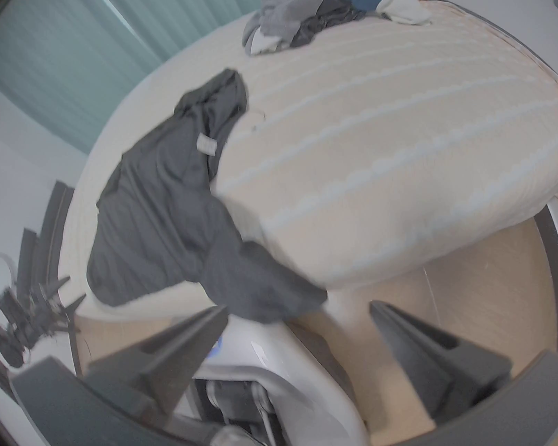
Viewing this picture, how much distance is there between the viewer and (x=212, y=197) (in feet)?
0.726

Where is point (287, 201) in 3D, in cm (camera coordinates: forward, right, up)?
(19.1, 0.9, 2.2)

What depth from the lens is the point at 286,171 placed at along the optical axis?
20.3cm

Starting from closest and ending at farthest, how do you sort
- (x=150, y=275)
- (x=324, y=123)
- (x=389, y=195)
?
(x=389, y=195)
(x=324, y=123)
(x=150, y=275)

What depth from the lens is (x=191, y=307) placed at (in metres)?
0.214

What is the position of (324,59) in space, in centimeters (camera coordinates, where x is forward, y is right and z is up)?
(24.8, 7.9, 30.2)

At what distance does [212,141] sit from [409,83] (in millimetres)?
308

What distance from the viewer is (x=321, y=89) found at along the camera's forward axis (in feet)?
0.734

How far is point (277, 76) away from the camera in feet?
0.891

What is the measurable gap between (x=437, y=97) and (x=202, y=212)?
0.351 metres

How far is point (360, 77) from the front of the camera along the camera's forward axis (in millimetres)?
207

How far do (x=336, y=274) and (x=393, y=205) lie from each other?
0.087 meters

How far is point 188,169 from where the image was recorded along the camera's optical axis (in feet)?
0.829

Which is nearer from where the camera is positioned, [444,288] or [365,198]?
[365,198]

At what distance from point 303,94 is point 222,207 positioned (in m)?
0.207

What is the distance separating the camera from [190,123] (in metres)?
0.304

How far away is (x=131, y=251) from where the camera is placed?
26.2 centimetres

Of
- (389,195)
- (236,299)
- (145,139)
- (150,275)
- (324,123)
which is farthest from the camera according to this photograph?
(145,139)

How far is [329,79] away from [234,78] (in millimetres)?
204

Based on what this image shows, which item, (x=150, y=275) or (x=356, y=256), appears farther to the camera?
(x=150, y=275)

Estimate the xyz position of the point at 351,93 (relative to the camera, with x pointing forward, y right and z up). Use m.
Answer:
(0.204, 0.099, 0.182)

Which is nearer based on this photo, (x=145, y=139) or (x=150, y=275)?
(x=150, y=275)

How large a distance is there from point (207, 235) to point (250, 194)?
0.070 meters
